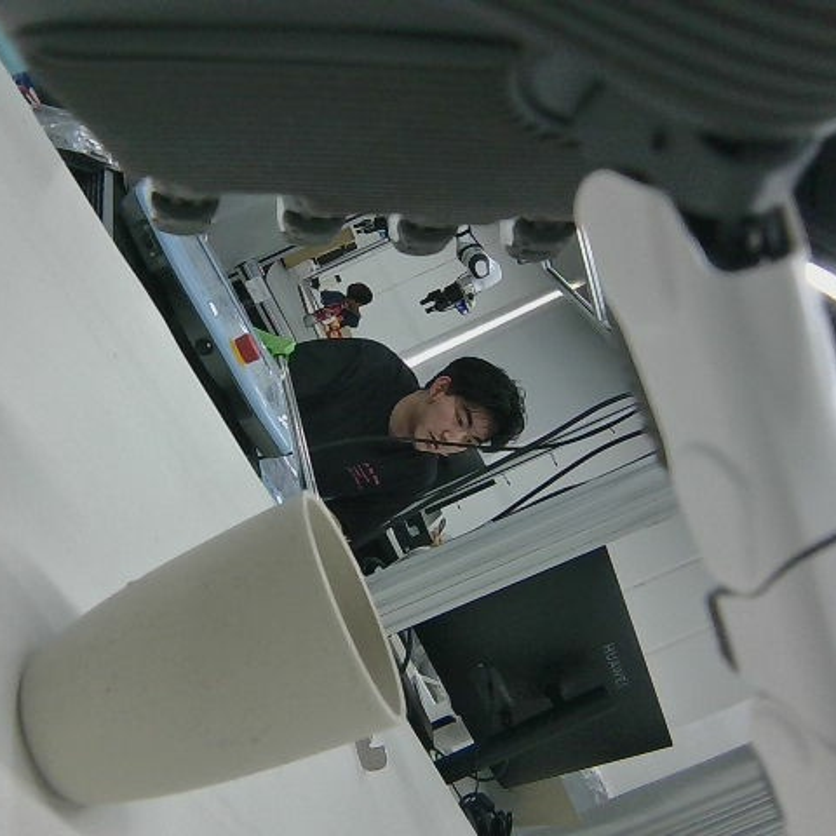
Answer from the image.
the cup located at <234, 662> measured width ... 7 centimetres.
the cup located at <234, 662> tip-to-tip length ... 12 centimetres.
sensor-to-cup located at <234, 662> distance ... 22 centimetres.
